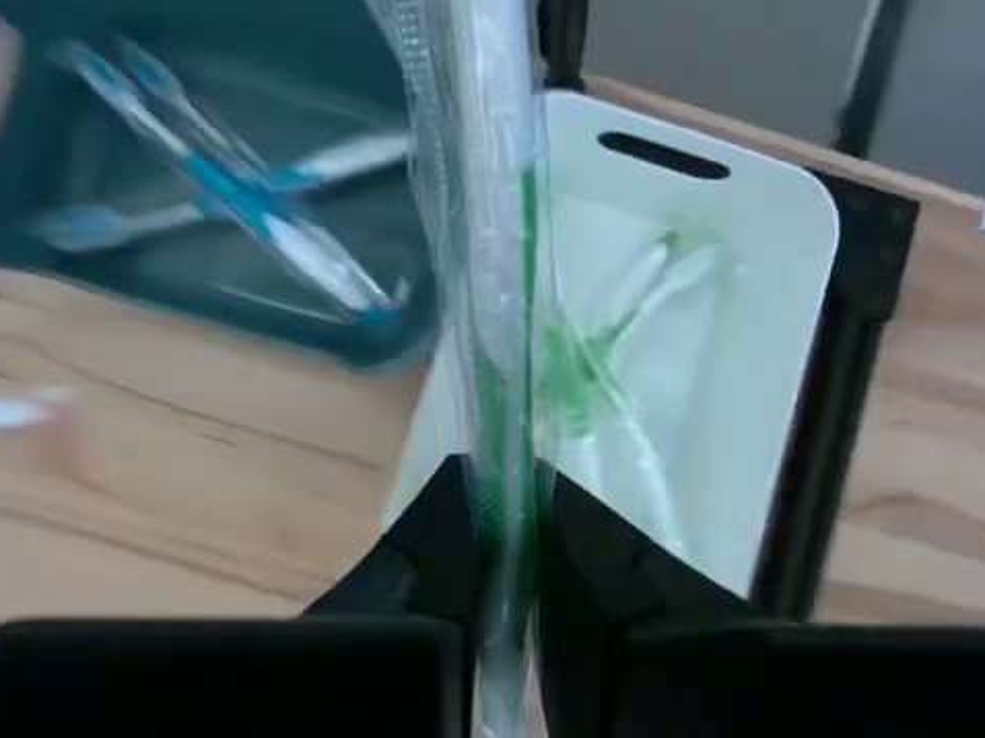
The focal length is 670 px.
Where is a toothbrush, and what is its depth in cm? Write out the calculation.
Pixel: (303, 244)
Opposite edges: (88, 85), (393, 321)
Size in pixels = sqrt((393 - 88)**2 + (321 - 85)**2) = 386 px
True size ~ 17.5 cm
Depth = focal length * true size / size in pixels = 670 * 17.5 / 386 = 30.4 cm
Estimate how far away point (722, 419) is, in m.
0.280
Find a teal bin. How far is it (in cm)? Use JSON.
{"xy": [281, 60], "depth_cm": 31.8}
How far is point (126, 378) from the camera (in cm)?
32.0
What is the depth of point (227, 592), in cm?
31.8
